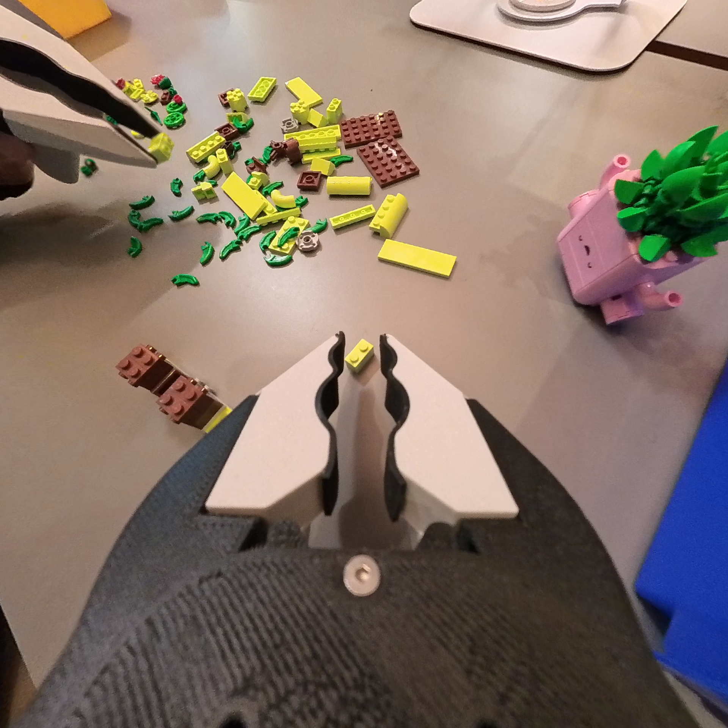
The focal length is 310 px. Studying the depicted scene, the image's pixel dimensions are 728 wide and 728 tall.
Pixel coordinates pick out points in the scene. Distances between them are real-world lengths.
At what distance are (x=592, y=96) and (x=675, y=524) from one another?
1.036 feet

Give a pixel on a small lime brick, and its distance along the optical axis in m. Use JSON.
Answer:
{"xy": [161, 146], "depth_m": 0.194}

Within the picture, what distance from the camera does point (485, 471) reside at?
0.072m

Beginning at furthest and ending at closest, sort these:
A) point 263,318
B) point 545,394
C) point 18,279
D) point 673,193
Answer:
point 18,279 → point 263,318 → point 545,394 → point 673,193

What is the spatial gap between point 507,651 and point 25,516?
9.00 inches

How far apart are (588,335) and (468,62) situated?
11.43 inches

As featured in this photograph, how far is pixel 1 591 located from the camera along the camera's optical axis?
14.4 centimetres

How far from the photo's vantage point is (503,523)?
0.202ft

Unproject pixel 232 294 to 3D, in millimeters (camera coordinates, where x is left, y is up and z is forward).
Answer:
(87, 46, 202)

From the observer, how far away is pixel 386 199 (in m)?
0.215

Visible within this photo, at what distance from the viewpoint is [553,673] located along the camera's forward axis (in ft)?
0.132

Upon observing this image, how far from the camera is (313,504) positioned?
0.071 m

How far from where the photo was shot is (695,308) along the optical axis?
169 mm

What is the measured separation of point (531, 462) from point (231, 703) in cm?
7.0

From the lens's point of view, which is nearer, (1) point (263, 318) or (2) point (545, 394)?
(2) point (545, 394)

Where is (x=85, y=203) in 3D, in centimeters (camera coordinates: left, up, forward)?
(23.0, 13.3, 25.2)

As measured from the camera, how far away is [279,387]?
0.098 metres
